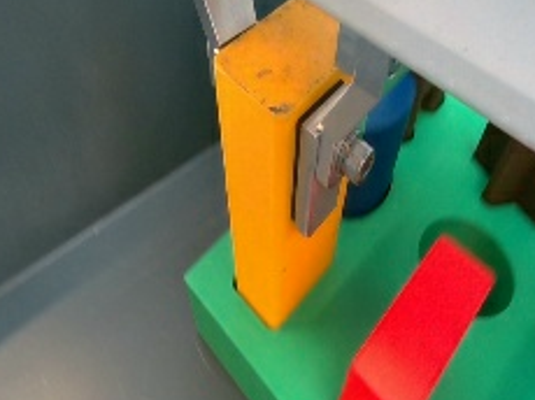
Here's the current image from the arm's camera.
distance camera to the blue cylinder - 192 mm
